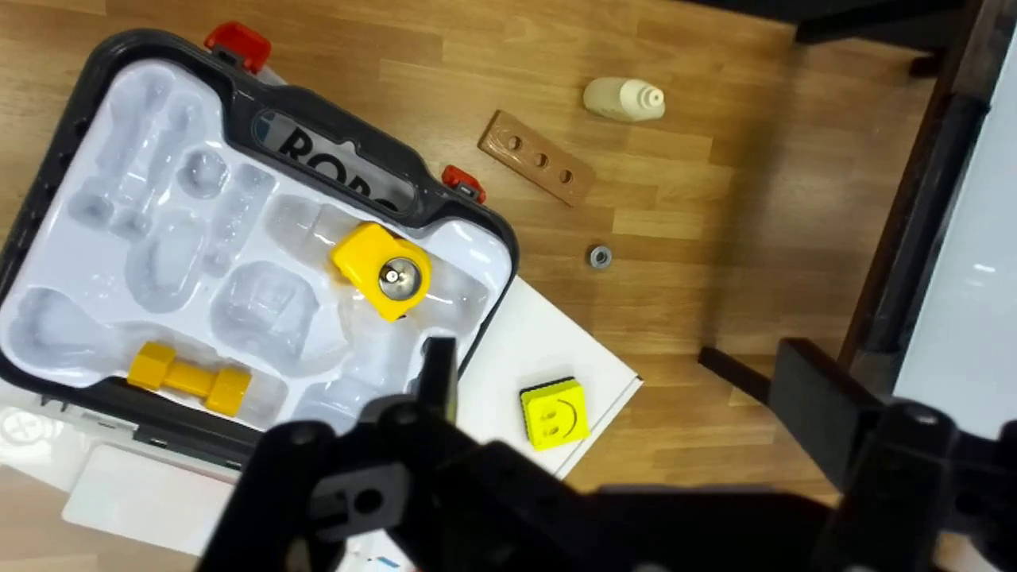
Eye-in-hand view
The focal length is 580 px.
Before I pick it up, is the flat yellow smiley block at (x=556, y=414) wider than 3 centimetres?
Yes

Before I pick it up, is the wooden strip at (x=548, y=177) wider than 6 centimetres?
No

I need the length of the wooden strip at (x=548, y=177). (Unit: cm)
12.2 centimetres

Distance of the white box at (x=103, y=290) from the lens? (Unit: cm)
35.1 centimetres

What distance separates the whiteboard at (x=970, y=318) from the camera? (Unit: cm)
44.9 centimetres

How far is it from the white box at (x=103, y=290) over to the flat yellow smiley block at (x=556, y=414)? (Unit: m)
0.330 metres

